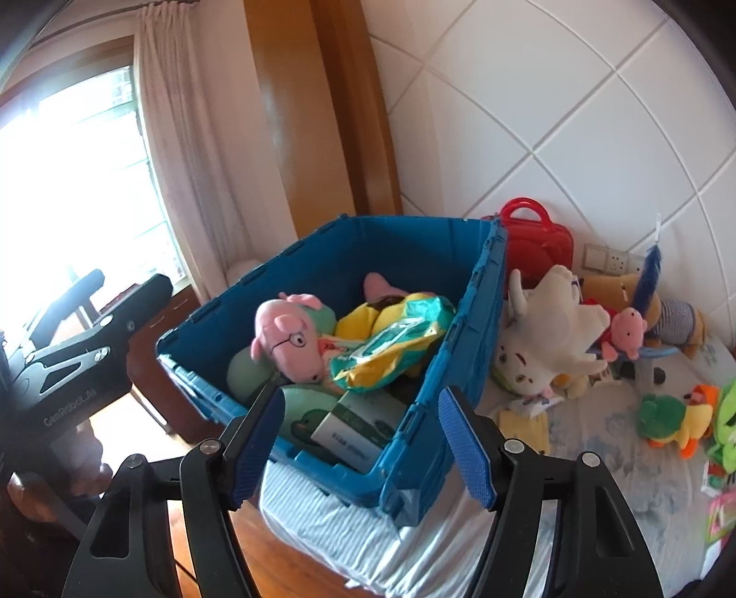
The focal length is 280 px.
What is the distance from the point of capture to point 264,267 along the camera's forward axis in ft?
1.69

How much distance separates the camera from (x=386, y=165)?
2.532 ft

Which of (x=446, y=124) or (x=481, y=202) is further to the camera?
(x=481, y=202)

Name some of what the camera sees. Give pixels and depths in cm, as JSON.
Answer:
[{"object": "pink pig plush", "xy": [285, 340], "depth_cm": 35.0}, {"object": "yellow-green wipes pack", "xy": [391, 345], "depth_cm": 29.4}, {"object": "pale green box", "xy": [363, 422], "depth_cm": 25.7}, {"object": "white plush", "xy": [547, 336], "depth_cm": 42.9}, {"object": "blue crate", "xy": [478, 294], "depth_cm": 32.4}]

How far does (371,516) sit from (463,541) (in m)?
0.16

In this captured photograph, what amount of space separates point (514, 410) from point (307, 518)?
17.07 inches

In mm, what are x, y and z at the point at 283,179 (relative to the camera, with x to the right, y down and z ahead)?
(-292, -498, 934)

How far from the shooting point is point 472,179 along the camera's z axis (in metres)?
0.75

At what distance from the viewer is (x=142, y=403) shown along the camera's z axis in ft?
4.40

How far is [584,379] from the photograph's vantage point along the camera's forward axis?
17.60 inches

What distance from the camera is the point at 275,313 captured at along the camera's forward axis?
358mm

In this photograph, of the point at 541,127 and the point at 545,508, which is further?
the point at 541,127

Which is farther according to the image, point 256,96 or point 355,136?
point 256,96

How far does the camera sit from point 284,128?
2.604ft

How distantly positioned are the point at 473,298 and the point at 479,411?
30.2 cm

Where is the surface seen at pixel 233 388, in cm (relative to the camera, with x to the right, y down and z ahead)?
(-19.2, 10.9, 38.0)

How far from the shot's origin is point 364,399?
29.9 centimetres

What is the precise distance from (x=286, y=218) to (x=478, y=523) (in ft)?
4.45
